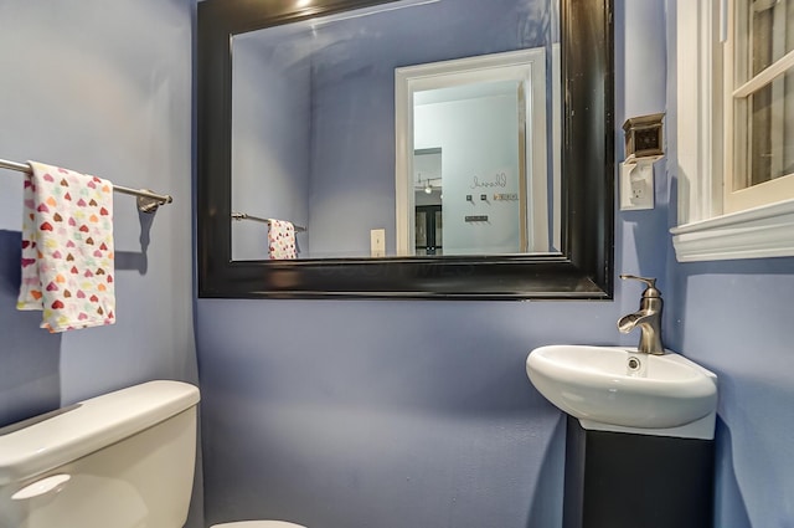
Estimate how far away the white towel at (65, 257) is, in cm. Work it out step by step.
Edges: (58, 166), (57, 332)
True size: about 35.3 cm
Size in the image = sqrt((58 - 57)^2 + (332 - 166)^2) = 166 px
Focal length: about 380 px
Depth = focal length * true size / size in the image = 380 * 35.3 / 166 = 80.8 cm
